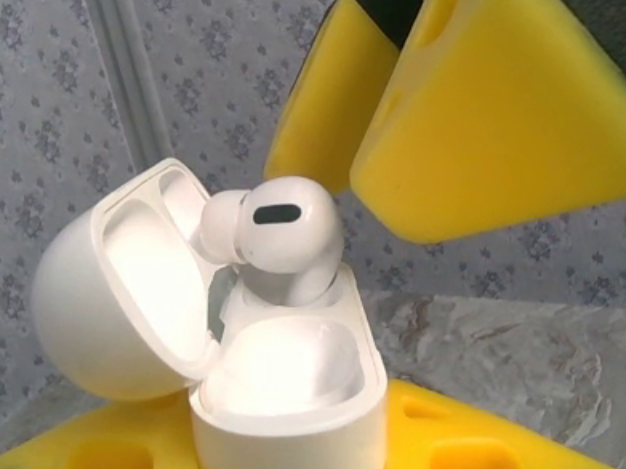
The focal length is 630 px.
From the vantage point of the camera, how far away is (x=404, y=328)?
659 millimetres

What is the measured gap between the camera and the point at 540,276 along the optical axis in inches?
28.77

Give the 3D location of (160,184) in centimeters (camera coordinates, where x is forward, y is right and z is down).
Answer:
(7.5, -1.8, -0.6)

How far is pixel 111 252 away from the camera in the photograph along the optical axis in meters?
0.07

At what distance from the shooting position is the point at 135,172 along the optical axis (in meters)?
0.82

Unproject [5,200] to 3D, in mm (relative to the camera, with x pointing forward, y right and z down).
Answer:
(631, -319, -34)

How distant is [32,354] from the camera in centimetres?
67.7

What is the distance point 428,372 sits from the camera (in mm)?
597

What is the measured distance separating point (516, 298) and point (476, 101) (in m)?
0.72

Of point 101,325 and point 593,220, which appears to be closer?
point 101,325

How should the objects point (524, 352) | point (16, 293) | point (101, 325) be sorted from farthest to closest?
point (16, 293) > point (524, 352) > point (101, 325)

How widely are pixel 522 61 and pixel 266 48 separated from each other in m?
0.69

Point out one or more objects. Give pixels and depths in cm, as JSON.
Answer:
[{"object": "open charging case", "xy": [285, 437], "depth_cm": 5.6}]

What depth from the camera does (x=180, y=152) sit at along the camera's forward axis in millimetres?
833

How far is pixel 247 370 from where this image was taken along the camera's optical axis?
6.5cm

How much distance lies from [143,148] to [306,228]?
0.78 meters

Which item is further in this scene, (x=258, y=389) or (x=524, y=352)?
(x=524, y=352)
